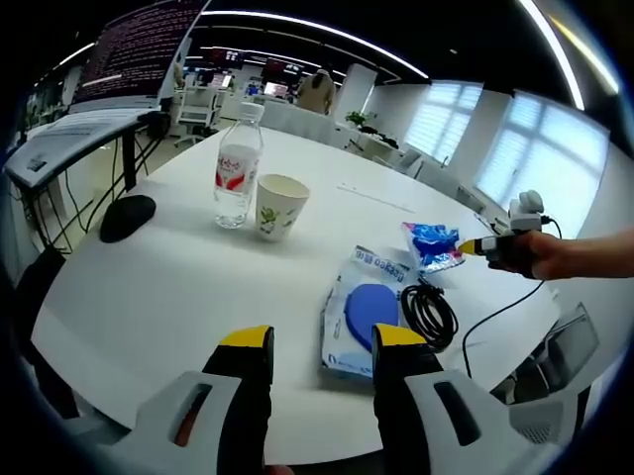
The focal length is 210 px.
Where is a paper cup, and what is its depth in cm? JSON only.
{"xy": [282, 197], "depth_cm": 24.8}
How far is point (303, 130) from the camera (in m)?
1.095
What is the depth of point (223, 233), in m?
0.271
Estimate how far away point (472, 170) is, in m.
2.380
